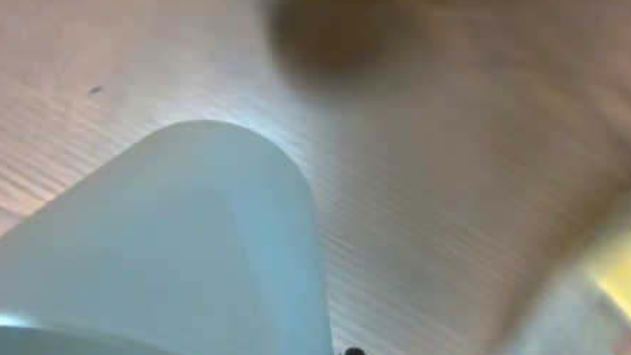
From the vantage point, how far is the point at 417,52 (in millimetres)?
224

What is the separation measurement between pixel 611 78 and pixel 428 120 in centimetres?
8.8

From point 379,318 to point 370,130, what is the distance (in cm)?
11.1

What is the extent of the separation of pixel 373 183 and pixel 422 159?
0.091ft

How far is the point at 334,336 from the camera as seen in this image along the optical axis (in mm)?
274

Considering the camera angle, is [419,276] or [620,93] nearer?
[620,93]

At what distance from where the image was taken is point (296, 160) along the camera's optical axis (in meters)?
0.242

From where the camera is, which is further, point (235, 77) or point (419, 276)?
point (419, 276)

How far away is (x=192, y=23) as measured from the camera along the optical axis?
22.4cm

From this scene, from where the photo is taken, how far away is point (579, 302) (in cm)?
26.1

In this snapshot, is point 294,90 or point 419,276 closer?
point 294,90

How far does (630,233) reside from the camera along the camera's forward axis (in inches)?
9.69

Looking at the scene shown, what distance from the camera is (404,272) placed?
26.0 cm

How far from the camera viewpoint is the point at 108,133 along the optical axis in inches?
9.54

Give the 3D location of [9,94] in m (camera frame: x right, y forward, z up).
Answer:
(-0.154, 0.238, 0.041)

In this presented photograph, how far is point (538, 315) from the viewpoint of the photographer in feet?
0.867

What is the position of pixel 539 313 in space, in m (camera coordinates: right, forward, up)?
(0.130, 0.264, -0.079)

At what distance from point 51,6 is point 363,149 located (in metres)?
0.163

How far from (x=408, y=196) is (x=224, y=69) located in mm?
113

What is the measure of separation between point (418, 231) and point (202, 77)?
0.137 m

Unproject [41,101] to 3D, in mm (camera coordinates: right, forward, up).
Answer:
(-138, 239, 38)
